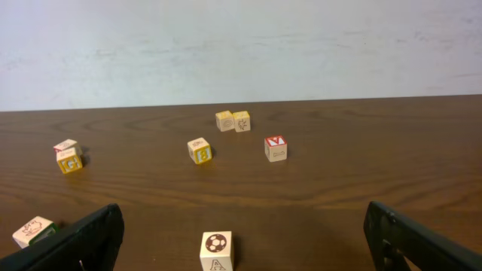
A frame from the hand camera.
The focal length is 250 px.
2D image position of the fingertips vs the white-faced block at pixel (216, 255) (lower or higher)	higher
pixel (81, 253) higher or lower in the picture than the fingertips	lower
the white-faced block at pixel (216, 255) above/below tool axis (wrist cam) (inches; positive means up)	-5.1
